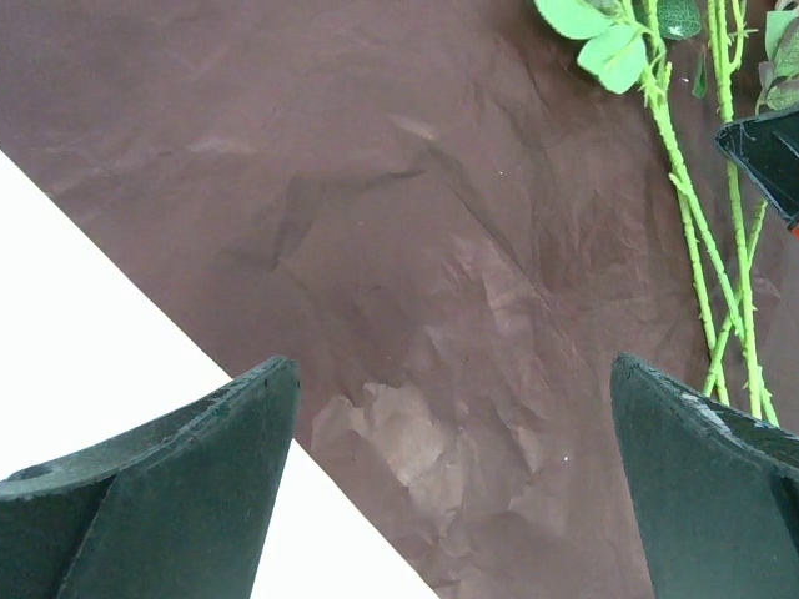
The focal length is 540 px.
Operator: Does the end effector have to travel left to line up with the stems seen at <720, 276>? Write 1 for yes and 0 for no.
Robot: 0
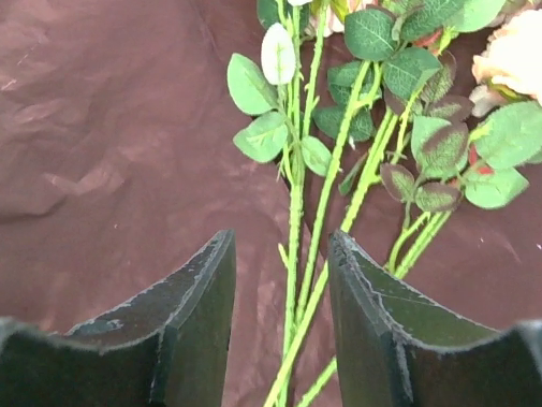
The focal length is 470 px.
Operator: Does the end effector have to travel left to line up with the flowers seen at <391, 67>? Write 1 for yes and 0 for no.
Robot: 0
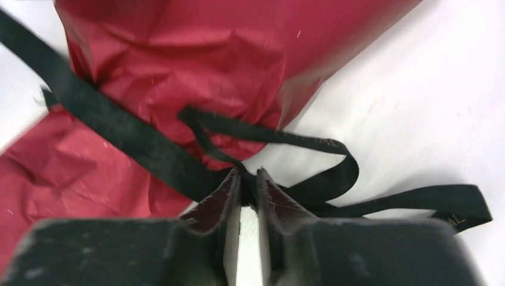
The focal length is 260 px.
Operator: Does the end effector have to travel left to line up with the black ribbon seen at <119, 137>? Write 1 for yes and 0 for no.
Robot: 1
